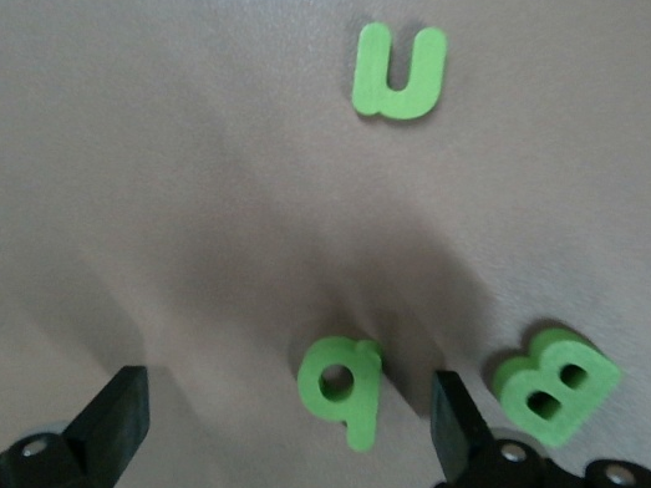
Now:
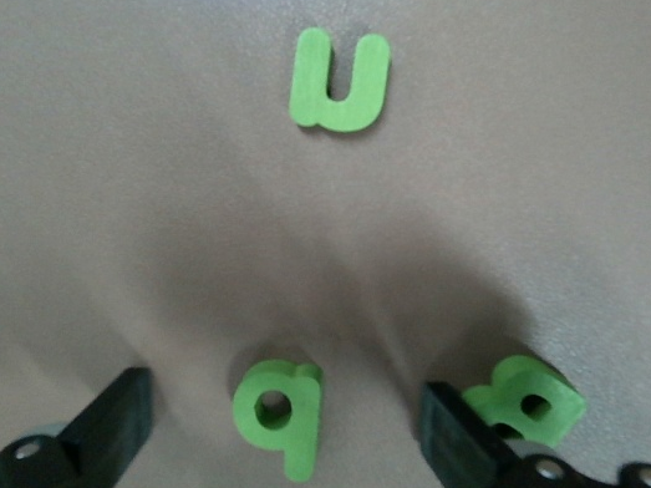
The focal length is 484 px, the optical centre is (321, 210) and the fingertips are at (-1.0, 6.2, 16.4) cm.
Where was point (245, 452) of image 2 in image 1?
[307, 425]
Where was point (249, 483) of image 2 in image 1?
[311, 454]
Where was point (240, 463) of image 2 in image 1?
[302, 436]
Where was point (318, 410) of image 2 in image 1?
[379, 382]
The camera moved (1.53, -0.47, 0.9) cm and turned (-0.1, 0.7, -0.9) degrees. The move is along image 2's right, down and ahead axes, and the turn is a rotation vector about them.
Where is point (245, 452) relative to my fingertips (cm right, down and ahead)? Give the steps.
Match in image 1: (307, 425)
Lens distortion: small
Corrected for the turn = (307, 425) rotated by (0.1, -0.7, 0.9) degrees = (298, 424)
Shift in x = 298 - 245 = 53 px
Pixels from centre = 298 - 321 = -23 px
Depth = (focal length * move right - pixels from centre * move ahead) / shift = (484 * 1.53 - (-23) * 0.9) / 53 = (740.52 - (-20.7)) / 53 = 761.22 / 53 = 14.4 cm
Right of the camera = (x - centre x) * depth / focal length = (245 - 321) * 14.4 / 484 = -2.3 cm
Down from the camera = (y - centre y) * depth / focal length = (452 - 210) * 14.4 / 484 = 7.2 cm
Offset = (right, down, depth) - fingertips = (-2.3, 7.2, 14.4) - (-1.0, 6.2, 16.4) = (-1.3, 1.0, -2.0) cm
Between the fingers? yes
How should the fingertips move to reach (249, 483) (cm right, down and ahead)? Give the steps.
Match in image 1: (311, 454)
Lens distortion: small
Corrected for the turn = (311, 454) rotated by (0.1, -0.7, 0.9) degrees = (301, 453)
Shift in x = 301 - 249 = 52 px
Pixels from centre = 301 - 321 = -20 px
Depth = (focal length * move right - pixels from centre * move ahead) / shift = (484 * 1.53 - (-20) * 0.9) / 52 = (740.52 - (-18)) / 52 = 758.52 / 52 = 14.6 cm
Right of the camera = (x - centre x) * depth / focal length = (249 - 321) * 14.6 / 484 = -2.2 cm
Down from the camera = (y - centre y) * depth / focal length = (483 - 210) * 14.6 / 484 = 8.2 cm
Offset = (right, down, depth) - fingertips = (-2.2, 8.2, 14.6) - (-1.0, 6.2, 16.4) = (-1.2, 2.0, -1.8) cm
Between the fingers? no
